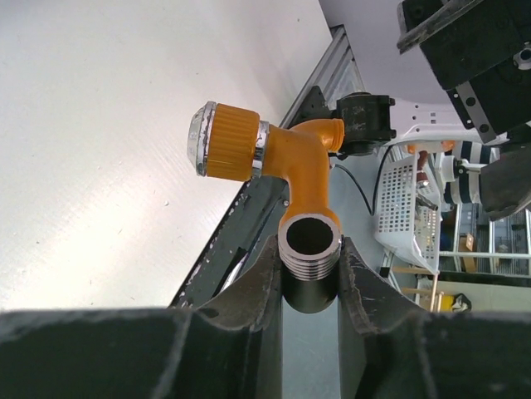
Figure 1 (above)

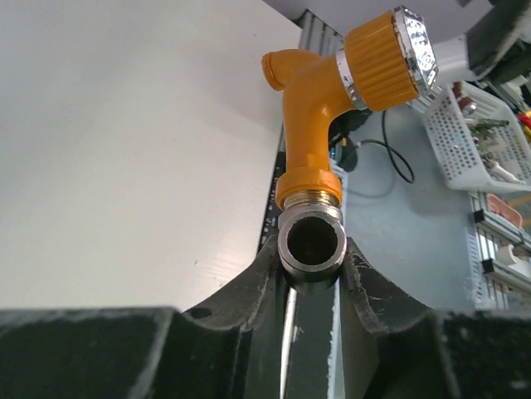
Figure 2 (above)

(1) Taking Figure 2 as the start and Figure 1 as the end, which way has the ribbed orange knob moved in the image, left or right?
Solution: left
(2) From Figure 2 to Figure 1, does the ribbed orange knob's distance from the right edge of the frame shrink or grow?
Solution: grow
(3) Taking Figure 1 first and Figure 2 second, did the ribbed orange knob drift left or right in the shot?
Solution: right
